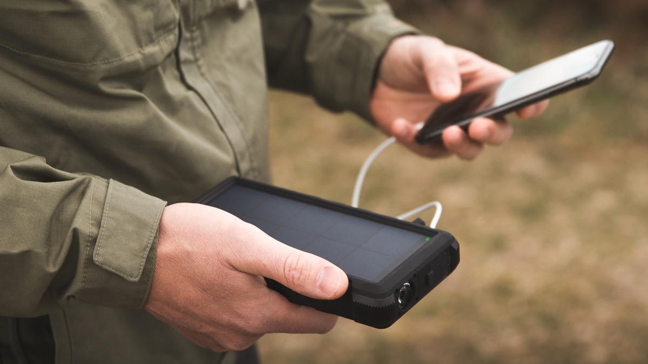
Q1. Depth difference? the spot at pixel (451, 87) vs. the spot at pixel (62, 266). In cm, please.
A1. roughly 19.8 cm

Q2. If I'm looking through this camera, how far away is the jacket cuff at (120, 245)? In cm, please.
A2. roughly 63.7 cm

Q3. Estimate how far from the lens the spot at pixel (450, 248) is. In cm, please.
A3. roughly 66.0 cm

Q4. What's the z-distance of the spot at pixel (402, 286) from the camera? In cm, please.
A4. roughly 62.1 cm

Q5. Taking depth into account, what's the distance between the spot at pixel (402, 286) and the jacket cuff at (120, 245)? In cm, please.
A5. roughly 17.4 cm

